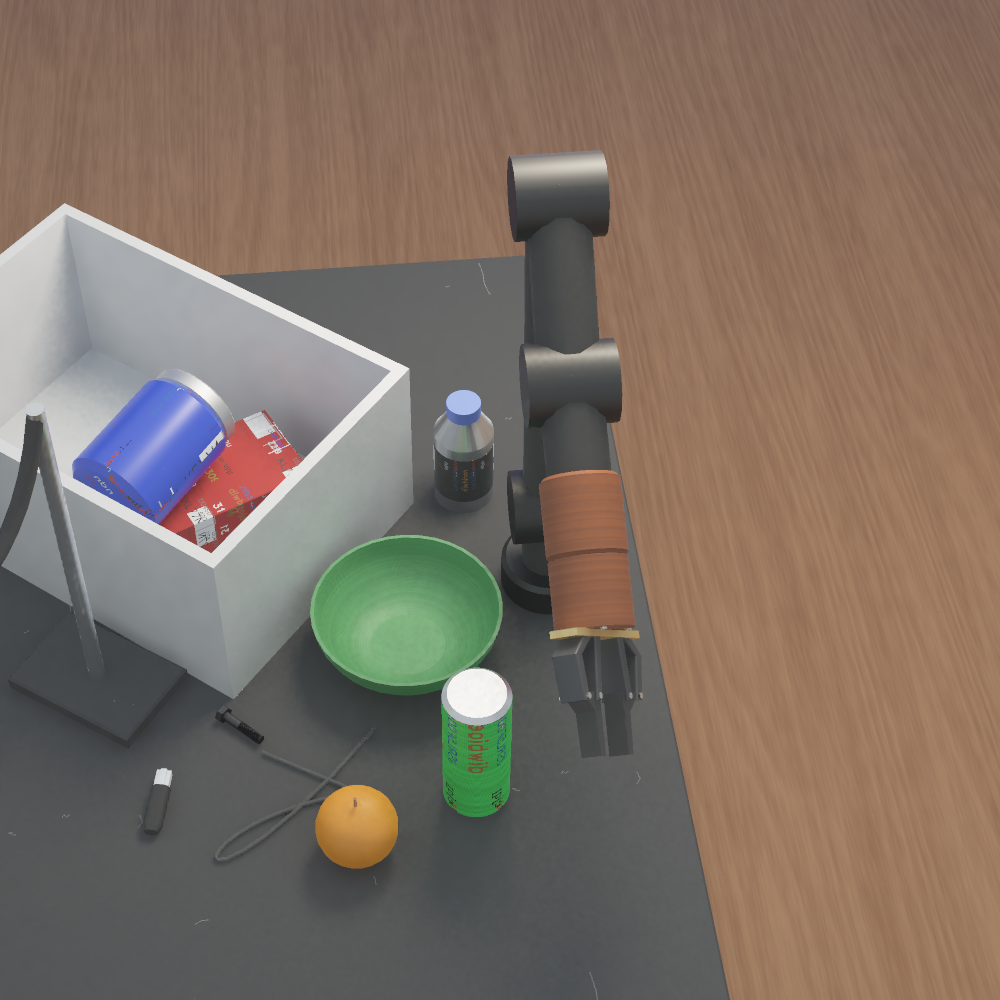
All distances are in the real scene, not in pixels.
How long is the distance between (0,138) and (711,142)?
116.1 centimetres

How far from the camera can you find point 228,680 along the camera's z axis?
62.86 inches

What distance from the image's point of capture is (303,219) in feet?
10.044

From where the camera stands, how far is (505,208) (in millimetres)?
3085

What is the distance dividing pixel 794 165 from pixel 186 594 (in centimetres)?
188.3

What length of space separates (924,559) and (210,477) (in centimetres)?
124.1

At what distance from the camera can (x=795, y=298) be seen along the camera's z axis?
9.696ft

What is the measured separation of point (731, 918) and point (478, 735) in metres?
0.906

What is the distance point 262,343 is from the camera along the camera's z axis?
171.2 cm

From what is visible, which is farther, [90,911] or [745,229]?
[745,229]

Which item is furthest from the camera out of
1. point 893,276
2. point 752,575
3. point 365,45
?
point 365,45

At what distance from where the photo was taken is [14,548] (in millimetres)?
1666

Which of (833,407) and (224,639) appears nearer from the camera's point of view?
(224,639)

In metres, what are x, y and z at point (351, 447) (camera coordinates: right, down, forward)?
(-0.122, -0.043, 1.602)

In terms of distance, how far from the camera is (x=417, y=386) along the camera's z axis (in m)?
1.857

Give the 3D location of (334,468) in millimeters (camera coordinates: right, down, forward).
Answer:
(-135, -26, 1592)

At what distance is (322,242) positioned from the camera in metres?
3.026
